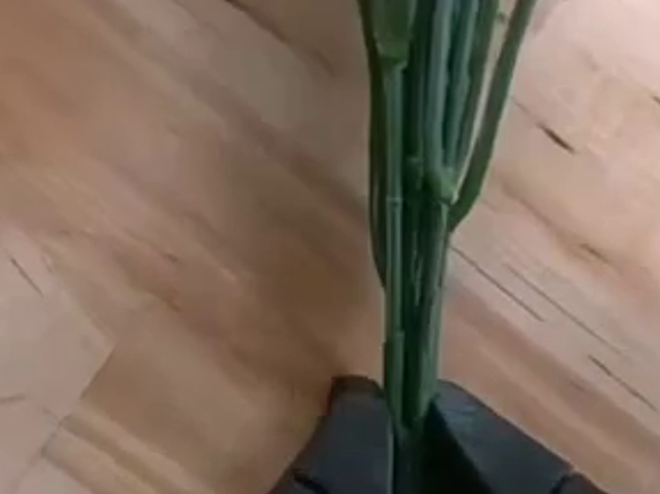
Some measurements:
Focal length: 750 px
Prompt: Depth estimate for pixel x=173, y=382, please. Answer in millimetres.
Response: I'd estimate 111 millimetres.

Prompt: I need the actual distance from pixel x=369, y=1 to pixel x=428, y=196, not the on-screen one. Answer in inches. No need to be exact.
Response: Roughly 1 inch in a straight line.

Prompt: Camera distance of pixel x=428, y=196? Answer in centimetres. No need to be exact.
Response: 10 centimetres.

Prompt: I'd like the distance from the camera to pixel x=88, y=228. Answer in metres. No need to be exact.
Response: Depth: 0.11 metres.

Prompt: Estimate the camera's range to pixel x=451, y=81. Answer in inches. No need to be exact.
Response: Roughly 4 inches.

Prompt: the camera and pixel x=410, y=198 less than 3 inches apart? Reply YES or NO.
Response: NO

